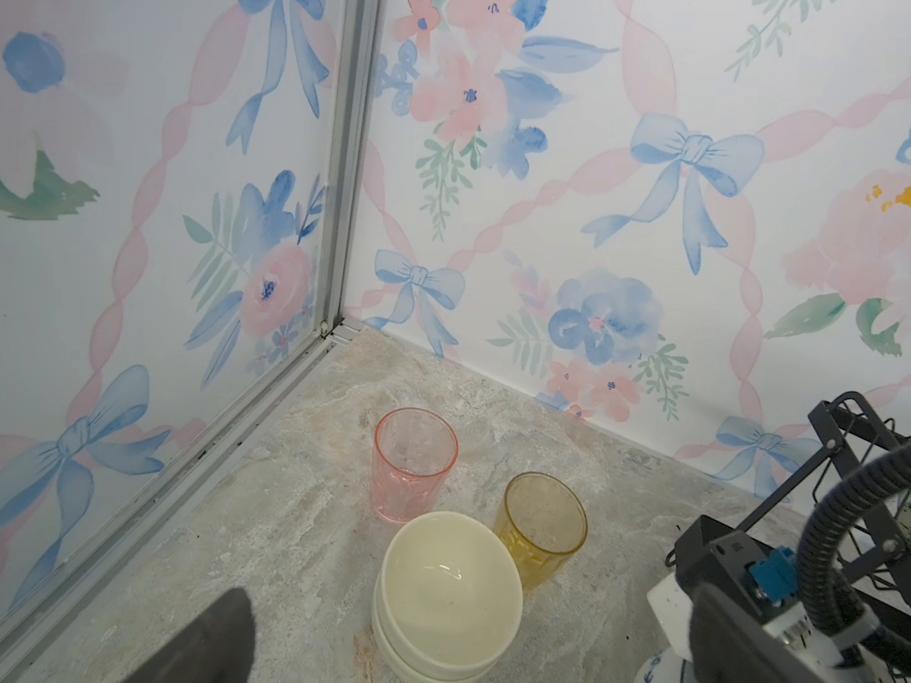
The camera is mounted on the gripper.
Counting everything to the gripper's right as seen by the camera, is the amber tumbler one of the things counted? yes
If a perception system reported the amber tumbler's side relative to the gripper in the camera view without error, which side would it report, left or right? right
